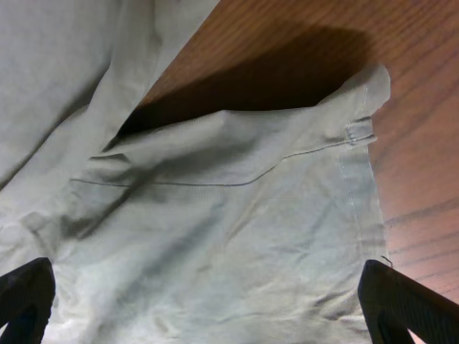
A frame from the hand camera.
- How close are the fingertips to the leg hems seen at (361, 191), distance-wise? Reply in plain English.
- Straight-line range from the fingertips to the leg hems seen at (361, 191): 14.5 cm.
